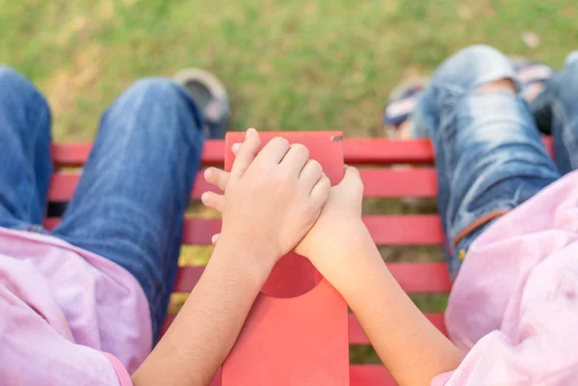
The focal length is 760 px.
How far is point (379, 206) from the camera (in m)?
1.25
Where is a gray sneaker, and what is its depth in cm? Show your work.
Position in the image: (207, 99)
Endpoints: (191, 68), (223, 137)
Size in pixels = √((223 - 191)² + (137 - 68)²) = 76 px
Physical size ≈ 12.6 cm
Depth = focal length · physical size / size in pixels = 760 · 12.6 / 76 = 126.0 cm
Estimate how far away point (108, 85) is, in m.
1.32
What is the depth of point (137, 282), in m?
0.85
